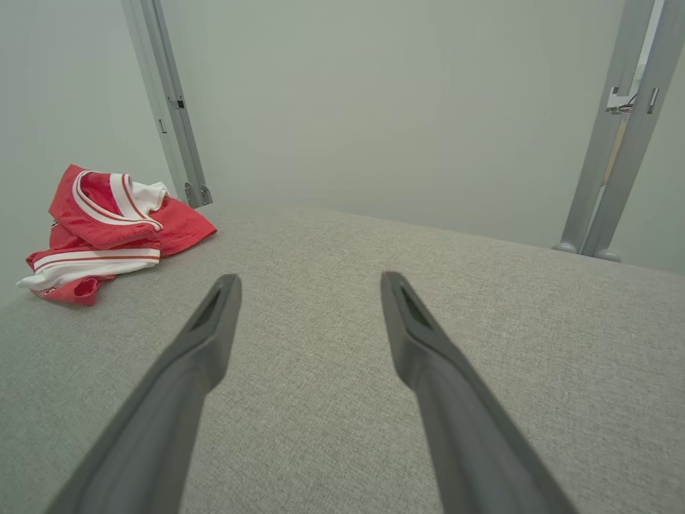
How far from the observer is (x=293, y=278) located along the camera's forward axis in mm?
372

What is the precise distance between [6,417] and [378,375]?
0.31 metres

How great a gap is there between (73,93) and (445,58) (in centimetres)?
74.4

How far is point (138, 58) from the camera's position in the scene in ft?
2.55

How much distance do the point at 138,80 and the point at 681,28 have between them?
0.99 metres

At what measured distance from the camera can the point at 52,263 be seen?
1.255 ft

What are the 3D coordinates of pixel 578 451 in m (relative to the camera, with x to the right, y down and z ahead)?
(0.134, 0.111, 0.213)

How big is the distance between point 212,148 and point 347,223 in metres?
0.68

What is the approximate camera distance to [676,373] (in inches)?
10.16

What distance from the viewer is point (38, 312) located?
1.183 feet

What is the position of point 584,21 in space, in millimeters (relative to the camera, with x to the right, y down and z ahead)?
(345, -337, 526)

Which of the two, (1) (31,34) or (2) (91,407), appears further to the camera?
(1) (31,34)

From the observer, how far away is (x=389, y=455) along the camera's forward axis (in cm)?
21.5

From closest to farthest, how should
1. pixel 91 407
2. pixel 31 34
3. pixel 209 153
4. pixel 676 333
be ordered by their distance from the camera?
pixel 91 407
pixel 676 333
pixel 31 34
pixel 209 153

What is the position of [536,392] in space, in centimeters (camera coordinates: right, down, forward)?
(12.7, 8.9, 24.6)

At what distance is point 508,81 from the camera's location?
60.4cm

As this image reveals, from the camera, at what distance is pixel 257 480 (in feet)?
0.68

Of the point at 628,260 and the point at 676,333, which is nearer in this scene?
the point at 676,333

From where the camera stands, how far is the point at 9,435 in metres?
0.25

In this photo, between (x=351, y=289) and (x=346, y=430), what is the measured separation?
146 millimetres

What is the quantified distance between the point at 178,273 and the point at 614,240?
69.9cm

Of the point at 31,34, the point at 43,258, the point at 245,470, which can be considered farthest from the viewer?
the point at 31,34
